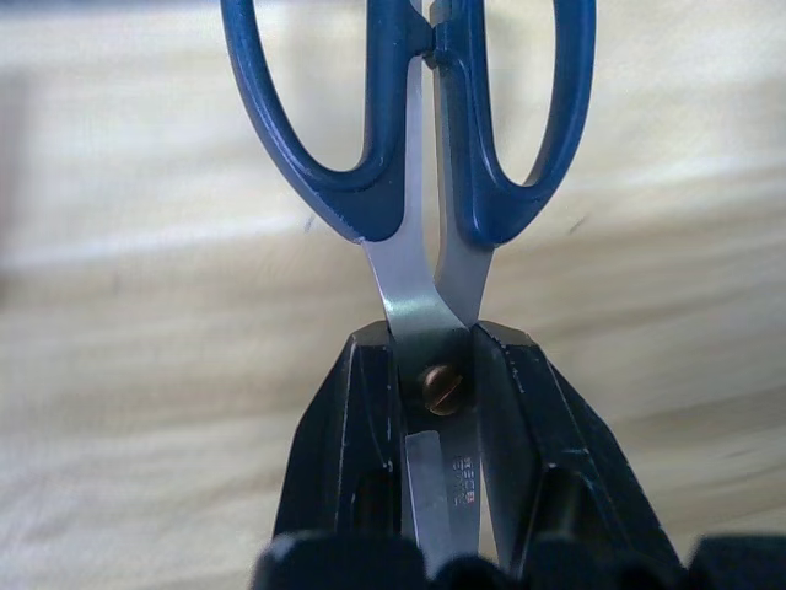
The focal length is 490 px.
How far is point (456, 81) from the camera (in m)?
0.09
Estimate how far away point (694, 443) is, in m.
0.15
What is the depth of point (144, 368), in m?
0.14
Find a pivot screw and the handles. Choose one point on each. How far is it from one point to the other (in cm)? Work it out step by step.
Pivot screw: at (440, 389), depth: about 9.3 cm
Handles: at (369, 209), depth: about 8.4 cm
Gap in the image plane: about 3.6 cm
Depth gap = 9.3 - 8.4 = 0.9 cm
Straight-line distance = sqrt(gap in the image plane^2 + depth gap^2) = sqrt(3.6^2 + 0.9^2) = 3.7 cm
